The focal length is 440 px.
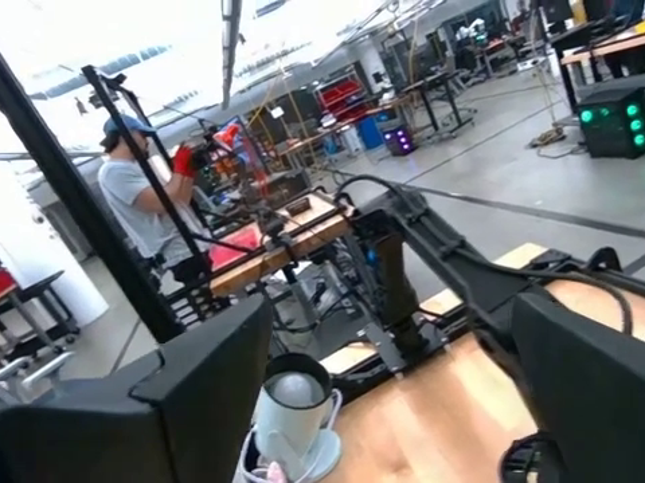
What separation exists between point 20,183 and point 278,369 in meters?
5.733

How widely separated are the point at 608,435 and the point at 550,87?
6204 mm

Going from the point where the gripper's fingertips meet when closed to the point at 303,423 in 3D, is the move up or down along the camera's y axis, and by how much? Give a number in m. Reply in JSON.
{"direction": "down", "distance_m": 0.250}

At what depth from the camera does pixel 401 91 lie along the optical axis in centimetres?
582.0

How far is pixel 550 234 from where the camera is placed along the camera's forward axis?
108.47 inches

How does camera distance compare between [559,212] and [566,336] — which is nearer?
[566,336]

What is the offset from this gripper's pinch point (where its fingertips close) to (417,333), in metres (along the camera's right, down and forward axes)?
(0.164, 0.159, 0.723)

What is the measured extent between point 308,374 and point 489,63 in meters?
6.277

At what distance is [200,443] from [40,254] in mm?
6210

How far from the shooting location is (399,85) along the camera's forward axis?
5795 millimetres

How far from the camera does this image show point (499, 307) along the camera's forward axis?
397 mm

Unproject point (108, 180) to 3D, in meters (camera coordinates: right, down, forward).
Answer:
(-1.071, -0.308, 2.281)

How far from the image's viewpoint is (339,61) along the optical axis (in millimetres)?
5496

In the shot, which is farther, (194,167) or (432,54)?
(432,54)

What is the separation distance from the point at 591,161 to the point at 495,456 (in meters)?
3.636

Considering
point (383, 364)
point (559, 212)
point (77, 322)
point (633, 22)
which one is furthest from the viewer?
point (77, 322)

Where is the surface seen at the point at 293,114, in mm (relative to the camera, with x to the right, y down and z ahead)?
(-361, -1648, 5706)

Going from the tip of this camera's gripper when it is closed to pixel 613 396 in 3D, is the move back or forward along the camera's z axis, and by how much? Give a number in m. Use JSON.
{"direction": "back", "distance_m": 0.040}

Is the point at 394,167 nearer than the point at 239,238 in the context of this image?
No

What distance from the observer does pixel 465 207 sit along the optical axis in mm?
3843

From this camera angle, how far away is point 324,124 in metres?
5.758

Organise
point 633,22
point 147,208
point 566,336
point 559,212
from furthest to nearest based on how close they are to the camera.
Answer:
1. point 633,22
2. point 559,212
3. point 147,208
4. point 566,336

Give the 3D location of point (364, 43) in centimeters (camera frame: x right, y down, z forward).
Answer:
(54.8, -252.3, 550.6)

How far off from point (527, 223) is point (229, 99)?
148.88 inches

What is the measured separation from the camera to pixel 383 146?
6.505 m

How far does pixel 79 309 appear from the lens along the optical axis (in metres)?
5.673

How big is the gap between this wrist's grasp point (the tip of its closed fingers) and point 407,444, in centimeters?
64.0
